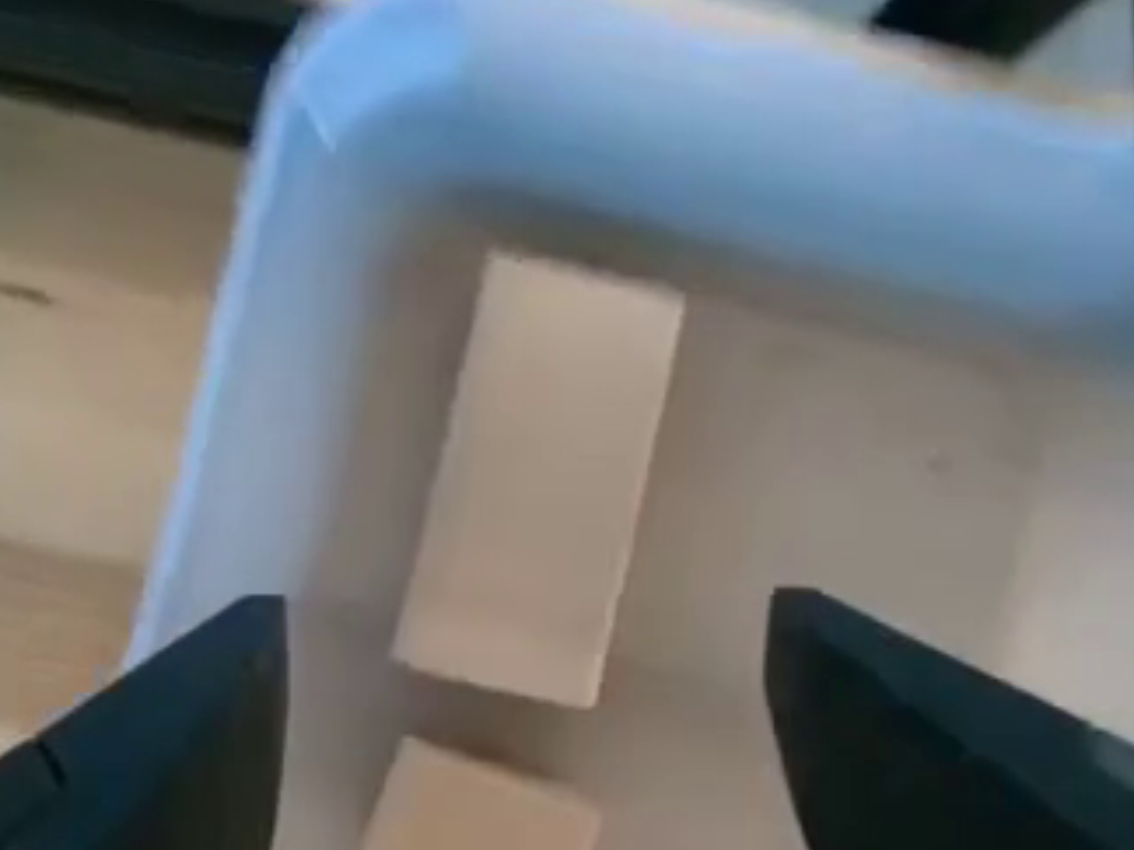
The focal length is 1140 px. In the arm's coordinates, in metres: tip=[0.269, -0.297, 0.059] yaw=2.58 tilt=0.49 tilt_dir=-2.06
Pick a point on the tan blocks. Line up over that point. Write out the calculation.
Tan blocks: pixel (537, 477)
Where the gripper would land: (521, 621)
Gap right in the image ≈ 0.002 m
Gap up in the image ≈ 0.020 m
Image right, in the arm's axes = (cos(yaw), sin(yaw)) = (cos(2.58), sin(2.58)) = (-0.846, 0.533)
Image up, in the arm's axes = (-sin(yaw), cos(yaw)) = (-0.533, -0.846)
Move = gap right * image right + gap up * image up = 0.002 * (-0.846, 0.533) + 0.020 * (-0.533, -0.846) = (-0.012, -0.016) m
Goal = tip + move = (0.269, -0.297) + (-0.012, -0.016) = (0.257, -0.313) m
Length of the move = sqrt((-0.012)^2 + (-0.016)^2) = 0.02000 m
Lined up before the move (within 0.02 m)? 0.02000 >= 0.02, so no
